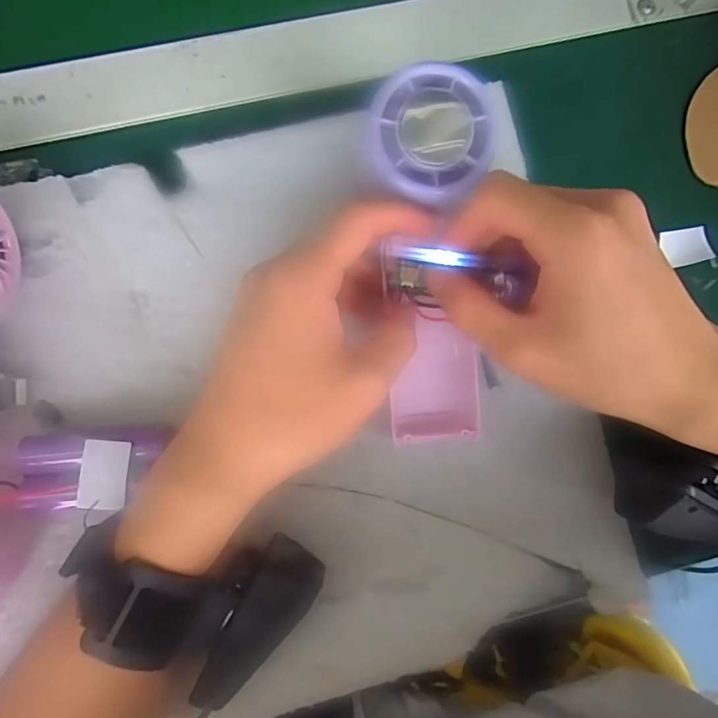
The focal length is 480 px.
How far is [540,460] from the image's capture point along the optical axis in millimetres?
255

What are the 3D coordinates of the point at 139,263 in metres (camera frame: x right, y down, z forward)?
(-0.110, -0.048, 0.243)

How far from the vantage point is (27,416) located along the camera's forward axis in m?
0.233

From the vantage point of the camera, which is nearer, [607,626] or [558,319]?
[558,319]

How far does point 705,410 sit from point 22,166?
337 mm

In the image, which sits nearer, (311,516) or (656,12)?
(311,516)

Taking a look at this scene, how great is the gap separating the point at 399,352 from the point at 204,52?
20.4 cm

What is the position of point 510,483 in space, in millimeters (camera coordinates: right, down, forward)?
(80, 65, 255)

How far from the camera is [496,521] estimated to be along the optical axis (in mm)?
253

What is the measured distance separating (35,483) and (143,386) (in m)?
0.064

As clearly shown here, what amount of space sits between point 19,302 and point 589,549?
1.028ft

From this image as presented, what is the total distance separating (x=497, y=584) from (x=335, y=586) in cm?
8.2

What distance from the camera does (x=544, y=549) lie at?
0.830 feet

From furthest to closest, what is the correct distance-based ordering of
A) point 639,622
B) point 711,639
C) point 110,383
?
point 711,639 > point 639,622 > point 110,383

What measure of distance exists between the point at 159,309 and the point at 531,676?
1.082ft

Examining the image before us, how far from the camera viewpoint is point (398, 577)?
240mm

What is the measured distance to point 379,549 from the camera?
0.242 meters

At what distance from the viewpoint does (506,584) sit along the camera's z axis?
249 mm

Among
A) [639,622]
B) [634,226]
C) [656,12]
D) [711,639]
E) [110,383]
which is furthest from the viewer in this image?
[711,639]

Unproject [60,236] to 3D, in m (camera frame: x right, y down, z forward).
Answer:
(-0.147, -0.061, 0.239)

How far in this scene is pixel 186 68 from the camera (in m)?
0.261

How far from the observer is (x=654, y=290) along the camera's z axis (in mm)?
173

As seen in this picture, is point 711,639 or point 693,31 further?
point 711,639
